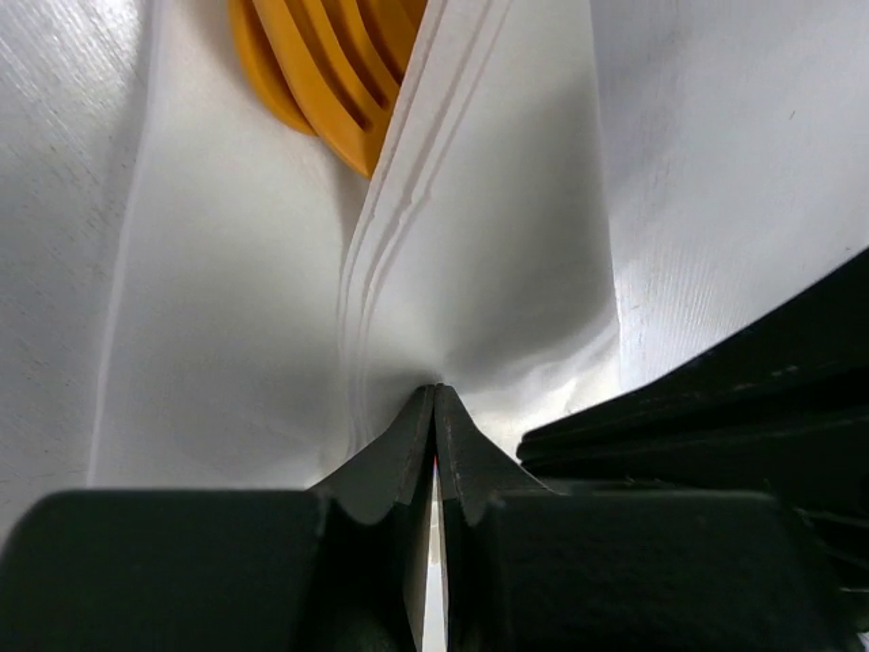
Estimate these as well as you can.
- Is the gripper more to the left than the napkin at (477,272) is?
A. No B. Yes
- B
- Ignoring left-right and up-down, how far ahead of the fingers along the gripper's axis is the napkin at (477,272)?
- 1.2 cm.
